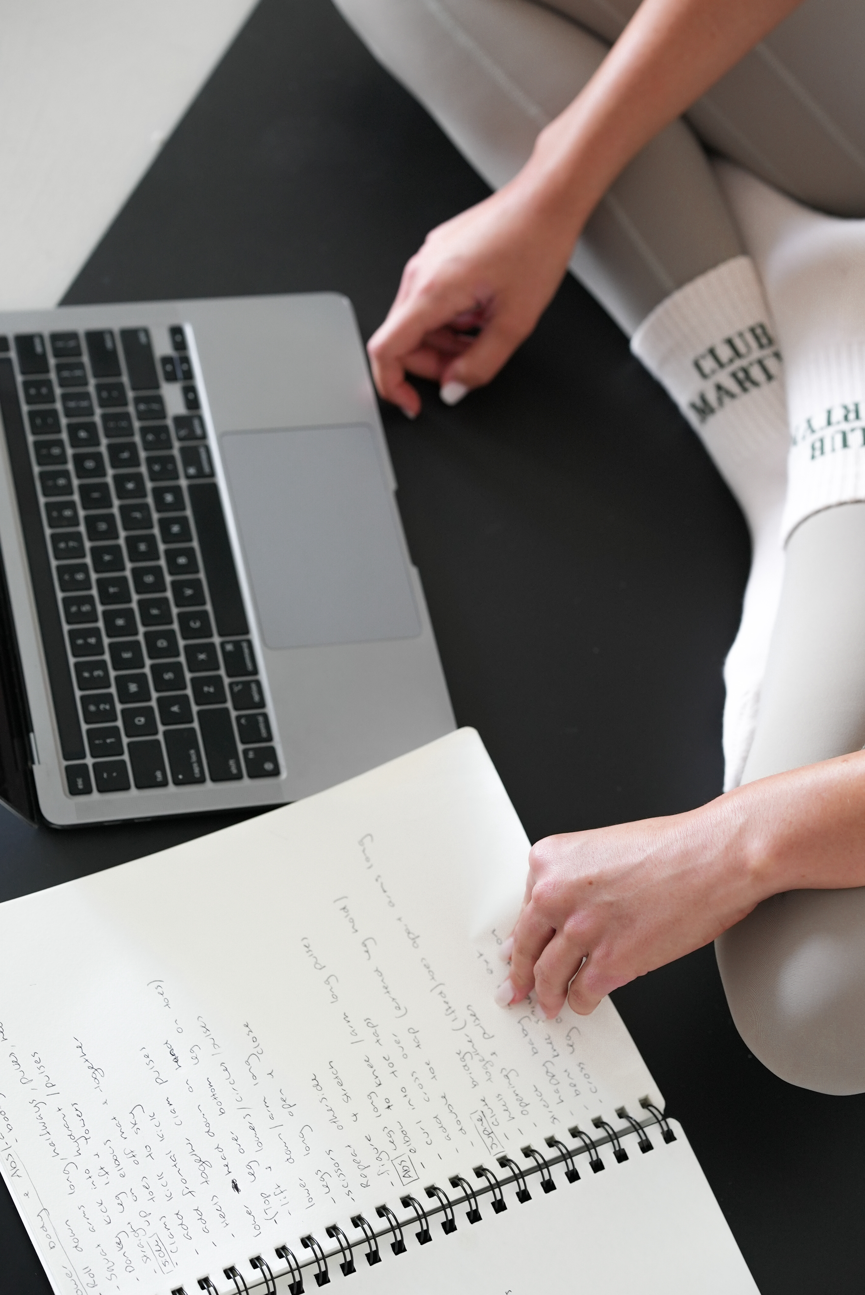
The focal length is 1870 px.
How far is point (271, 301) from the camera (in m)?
1.055
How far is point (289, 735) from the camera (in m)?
0.933
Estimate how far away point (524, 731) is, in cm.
97.8
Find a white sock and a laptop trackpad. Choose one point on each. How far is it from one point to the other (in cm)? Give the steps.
White sock: pixel (739, 447), depth ≈ 104.6 cm
Laptop trackpad: pixel (320, 536), depth ≈ 99.1 cm
Gap in the image plane ≈ 23.7 cm
Depth gap = 104.6 − 99.1 = 5.5 cm
Straight-line distance = √(gap in the image plane² + depth gap²) = √(23.7² + 5.5²) = 24.3 cm
